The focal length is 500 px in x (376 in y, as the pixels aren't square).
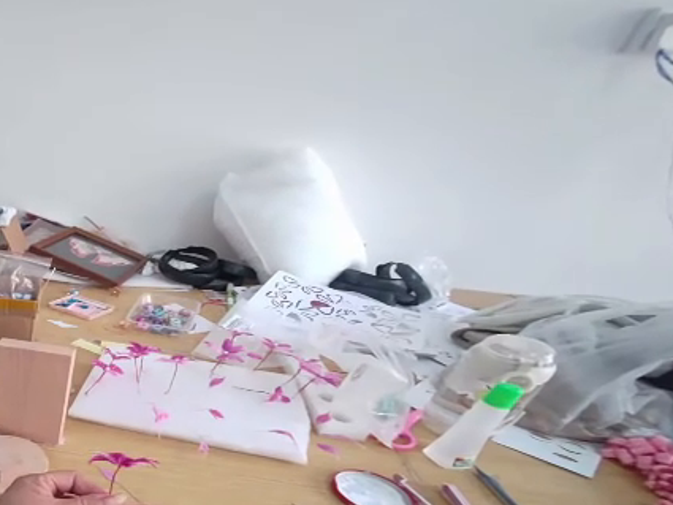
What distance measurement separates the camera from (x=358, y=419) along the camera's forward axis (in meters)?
0.66

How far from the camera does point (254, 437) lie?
1.780ft

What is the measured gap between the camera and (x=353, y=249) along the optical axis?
1324 millimetres

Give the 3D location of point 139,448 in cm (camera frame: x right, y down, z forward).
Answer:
(-17.5, 26.8, 47.2)

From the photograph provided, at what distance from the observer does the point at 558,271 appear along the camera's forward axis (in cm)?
140.6

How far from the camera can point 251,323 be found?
0.89m

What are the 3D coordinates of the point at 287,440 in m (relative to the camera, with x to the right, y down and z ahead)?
(-0.034, 0.266, 0.552)

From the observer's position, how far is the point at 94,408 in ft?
1.68

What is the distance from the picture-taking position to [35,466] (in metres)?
0.37

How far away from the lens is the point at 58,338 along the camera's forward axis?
0.69 metres

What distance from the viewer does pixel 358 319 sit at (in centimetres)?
107.1
